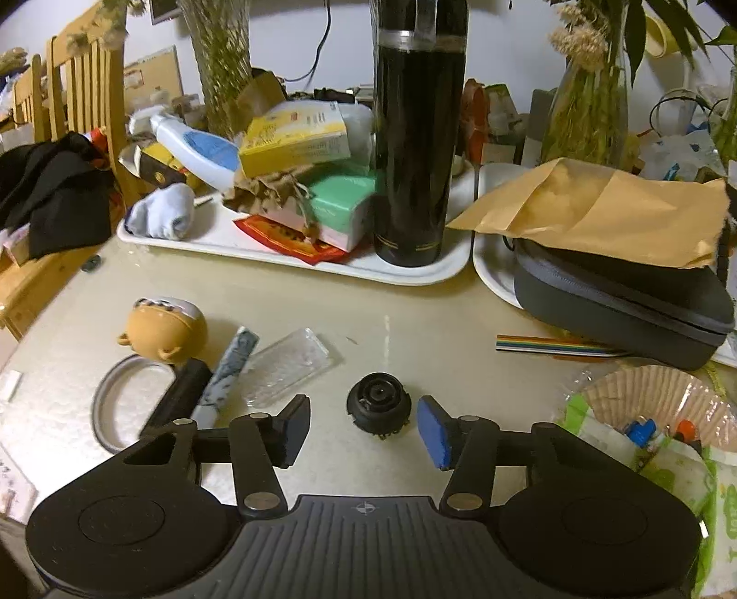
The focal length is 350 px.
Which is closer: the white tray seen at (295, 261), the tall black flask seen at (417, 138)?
The tall black flask, I think.

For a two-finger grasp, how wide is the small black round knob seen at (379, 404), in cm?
Probably around 3.8 cm.

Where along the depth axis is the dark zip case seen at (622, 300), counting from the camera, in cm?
That's 18.1 cm.

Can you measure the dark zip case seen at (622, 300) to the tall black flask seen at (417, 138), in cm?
About 18.1 cm apart.

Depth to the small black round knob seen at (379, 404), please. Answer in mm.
Estimated at 200 mm.

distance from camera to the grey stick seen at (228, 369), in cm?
About 21.7 cm.

